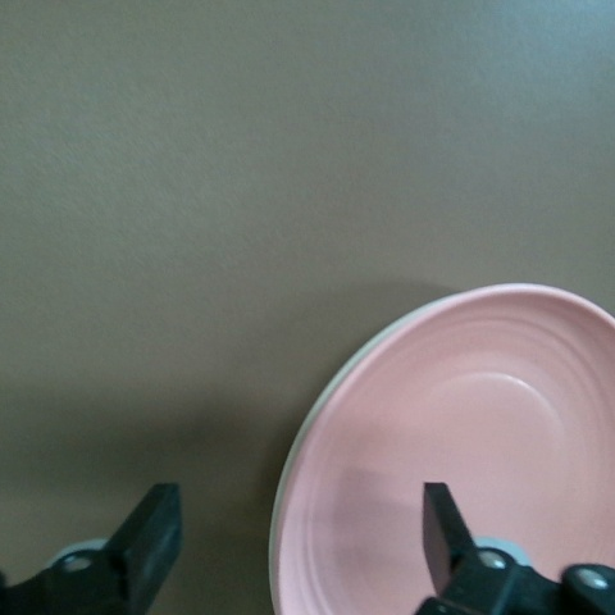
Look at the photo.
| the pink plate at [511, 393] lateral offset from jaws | right: 95 mm |
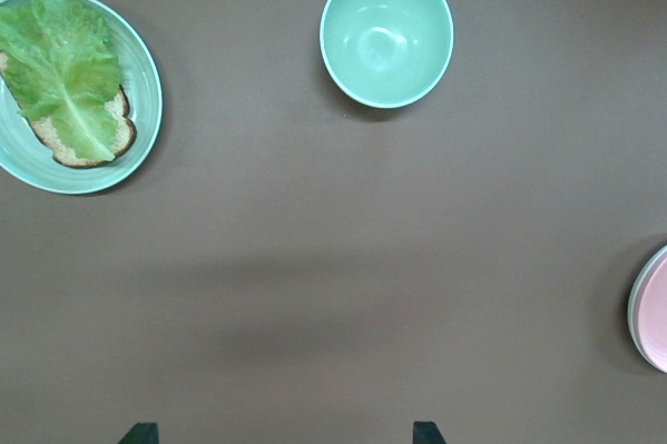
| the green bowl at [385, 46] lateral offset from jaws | right: 87 mm |
